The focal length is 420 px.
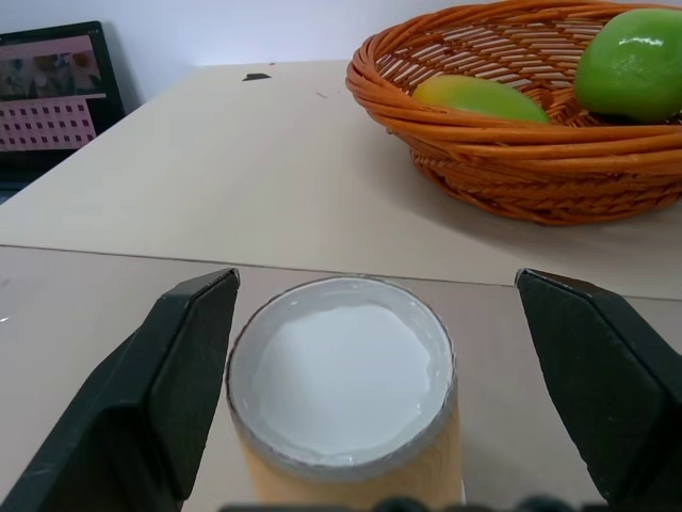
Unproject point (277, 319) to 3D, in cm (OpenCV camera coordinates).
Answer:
(-1.5, 1.4, 9.8)

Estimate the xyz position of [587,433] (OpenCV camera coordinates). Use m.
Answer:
(0.043, 0.031, 0.073)

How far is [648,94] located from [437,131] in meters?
0.16

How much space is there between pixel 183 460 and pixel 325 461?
24mm

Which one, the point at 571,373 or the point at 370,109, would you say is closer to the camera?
the point at 571,373

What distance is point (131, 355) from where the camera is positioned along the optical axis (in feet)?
0.21

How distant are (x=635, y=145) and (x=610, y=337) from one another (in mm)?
139

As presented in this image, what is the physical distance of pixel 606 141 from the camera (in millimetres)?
174

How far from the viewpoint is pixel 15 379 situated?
19.2cm

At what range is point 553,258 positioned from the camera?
0.713ft

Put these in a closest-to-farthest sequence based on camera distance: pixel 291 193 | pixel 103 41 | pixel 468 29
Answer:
1. pixel 291 193
2. pixel 468 29
3. pixel 103 41

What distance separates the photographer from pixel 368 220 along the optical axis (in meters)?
0.26

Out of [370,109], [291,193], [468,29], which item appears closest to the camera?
[370,109]

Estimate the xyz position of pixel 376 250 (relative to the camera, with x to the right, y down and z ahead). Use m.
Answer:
(0.019, -0.004, 0.238)

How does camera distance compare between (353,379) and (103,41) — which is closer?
(353,379)

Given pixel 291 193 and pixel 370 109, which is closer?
pixel 370 109

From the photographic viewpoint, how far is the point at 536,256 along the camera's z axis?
0.721ft

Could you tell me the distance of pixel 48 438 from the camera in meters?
0.06

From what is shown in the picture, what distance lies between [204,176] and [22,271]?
0.14 metres

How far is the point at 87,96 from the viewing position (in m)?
0.61

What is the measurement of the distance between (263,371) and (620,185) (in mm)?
182

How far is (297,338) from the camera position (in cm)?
9.4

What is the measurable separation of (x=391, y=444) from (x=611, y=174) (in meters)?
0.17
